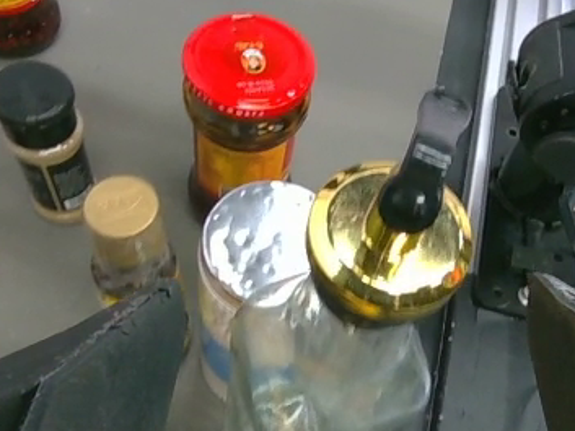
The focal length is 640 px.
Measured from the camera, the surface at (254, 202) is 10.2 inches away.
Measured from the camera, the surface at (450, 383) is 15.1 inches away.
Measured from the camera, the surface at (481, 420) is 14.6 inches away.
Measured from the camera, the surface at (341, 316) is 5.3 inches away.
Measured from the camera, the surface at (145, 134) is 17.9 inches away.
